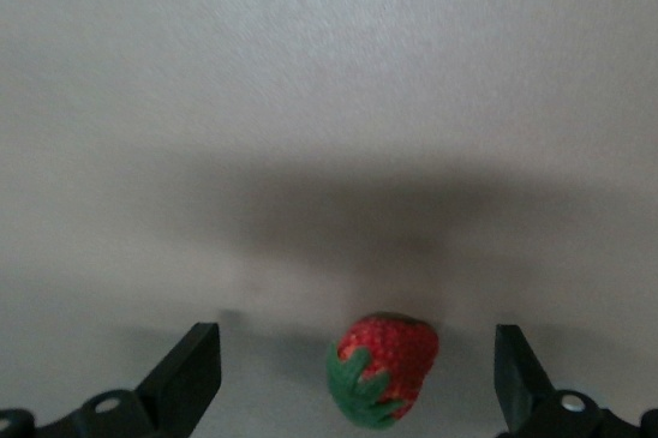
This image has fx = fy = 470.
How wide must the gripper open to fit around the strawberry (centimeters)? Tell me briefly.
Looks like 3.0 cm.
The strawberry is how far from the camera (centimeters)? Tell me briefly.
Estimated at 13.8 cm.
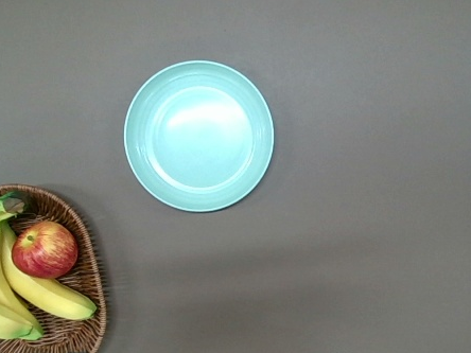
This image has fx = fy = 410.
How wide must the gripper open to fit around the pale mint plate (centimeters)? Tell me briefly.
Looks like 19.7 cm.
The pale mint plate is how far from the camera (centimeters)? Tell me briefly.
Estimated at 56.0 cm.
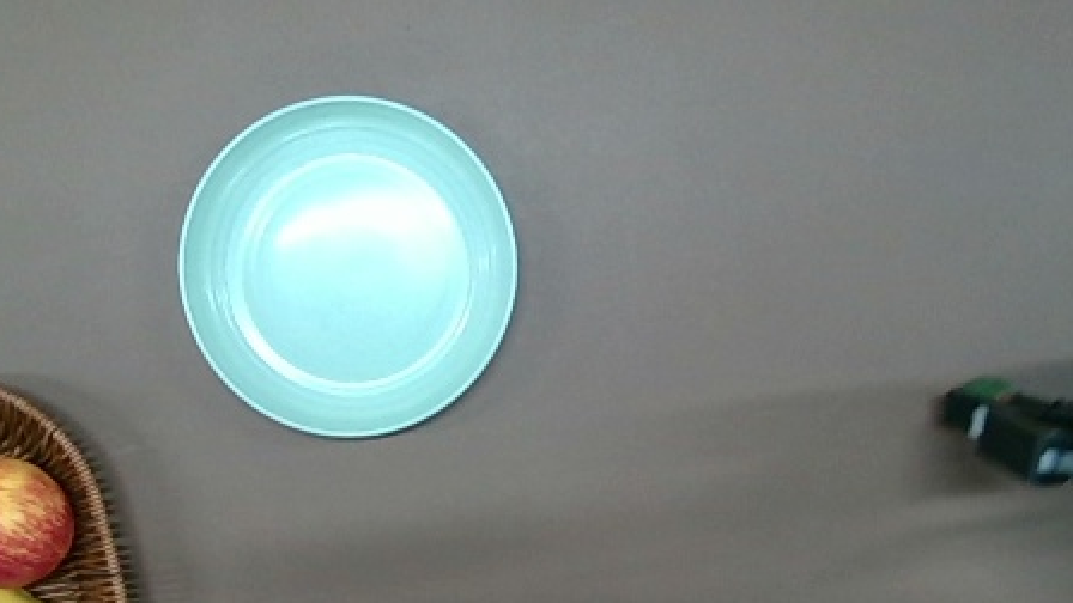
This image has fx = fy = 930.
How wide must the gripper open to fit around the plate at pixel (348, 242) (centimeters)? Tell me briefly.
Looks like 19.7 cm.
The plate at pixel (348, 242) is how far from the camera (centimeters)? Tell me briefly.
Estimated at 56.0 cm.
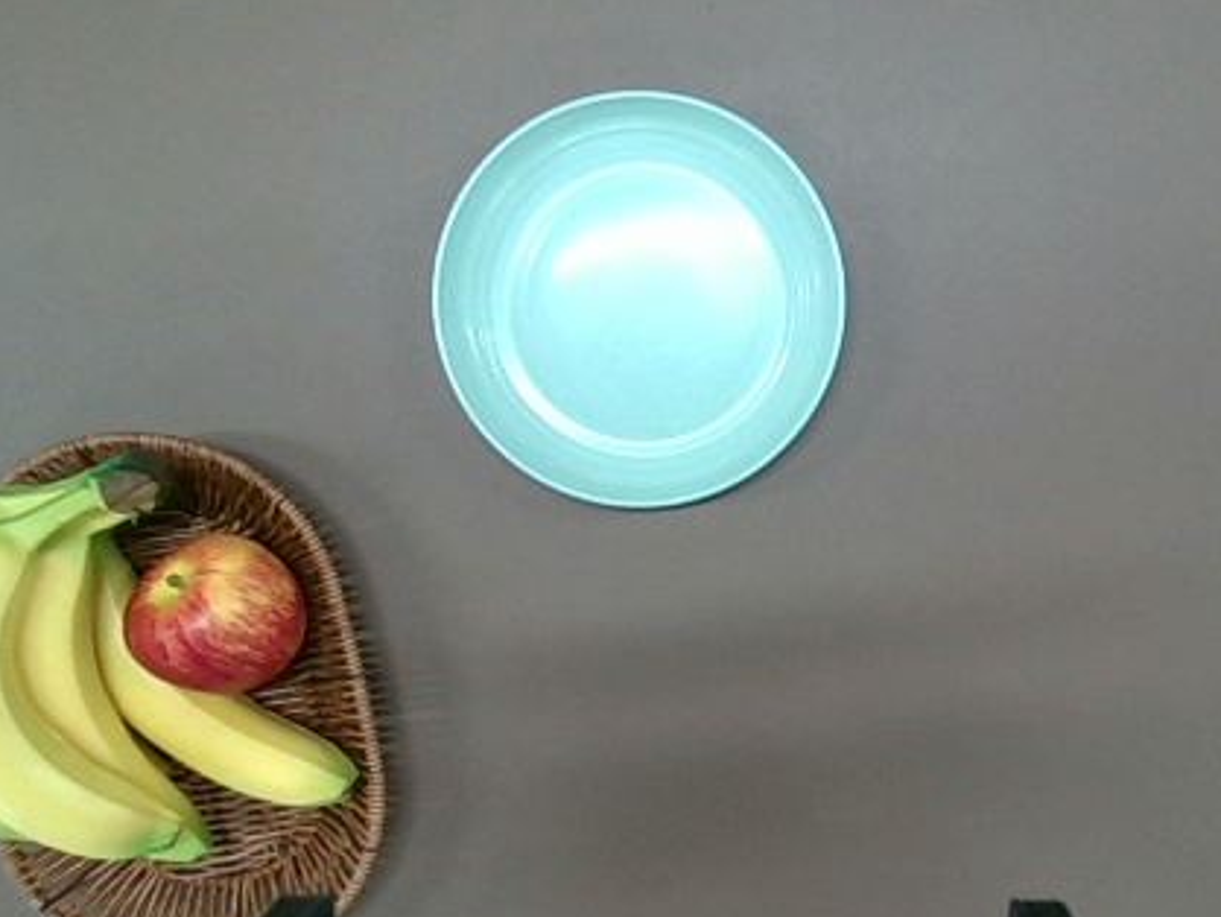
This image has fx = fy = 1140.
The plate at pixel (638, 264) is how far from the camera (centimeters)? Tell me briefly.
Estimated at 56.0 cm.
